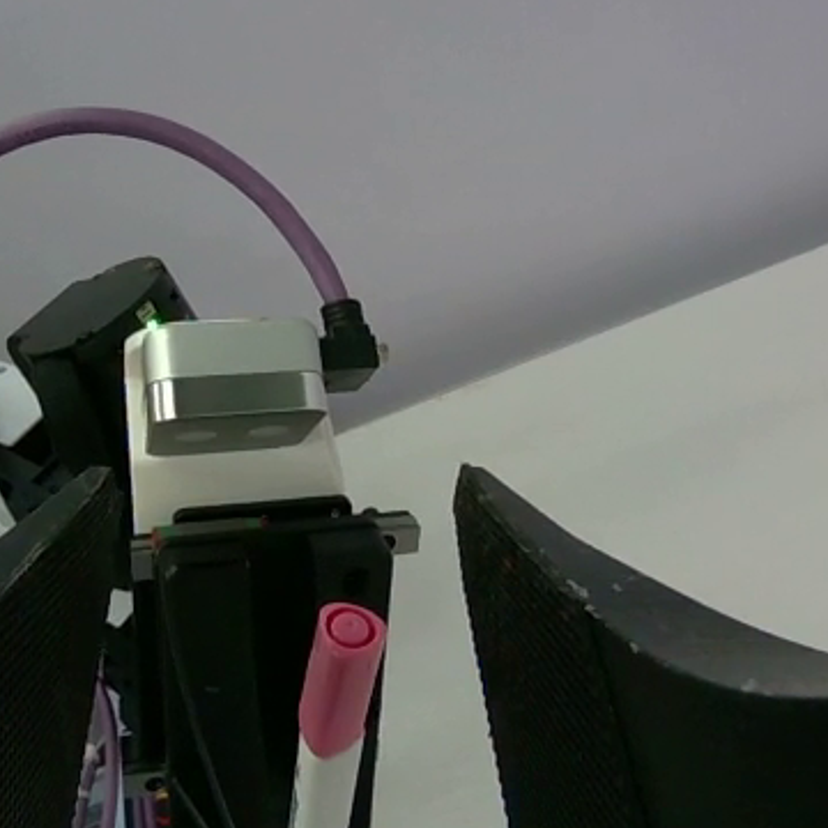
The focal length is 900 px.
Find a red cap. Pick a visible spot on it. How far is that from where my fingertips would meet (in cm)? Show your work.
Where the fingertips would meet: at (283, 493), depth ≈ 14.9 cm
Red cap: at (353, 631), depth ≈ 15.9 cm
Forward = object depth - fingertip depth = 15.9 - 14.9 = 1.0 cm
Right of the fingertips ≈ 1.2 cm
Down from the fingertips ≈ 2.6 cm
Straight-line distance = √(forward² + right² + down²) = √(1.0² + 1.2² + 2.6²) = 3.0 cm
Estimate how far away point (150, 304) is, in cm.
29.2
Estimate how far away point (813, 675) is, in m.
0.068
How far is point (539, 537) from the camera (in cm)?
11.2
